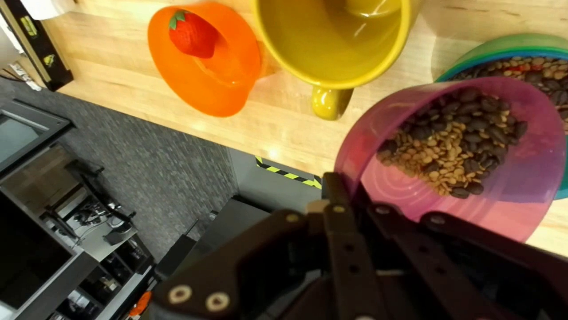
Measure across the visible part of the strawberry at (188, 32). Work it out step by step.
Real span ≈ 4.6 cm
Edges: (169, 26), (216, 43)
Span in the image = √((216 − 169)² + (43 − 26)²) = 50 px
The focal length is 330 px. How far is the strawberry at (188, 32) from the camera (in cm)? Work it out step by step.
Depth = focal length × real span / span in the image = 330 × 4.6 / 50 = 30.4 cm
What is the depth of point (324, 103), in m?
0.214
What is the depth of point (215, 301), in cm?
8.5
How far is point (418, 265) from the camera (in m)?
0.089
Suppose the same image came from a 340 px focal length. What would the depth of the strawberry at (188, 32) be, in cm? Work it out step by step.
Depth = focal length × real span / span in the image = 340 × 4.6 / 50 = 31.3 cm
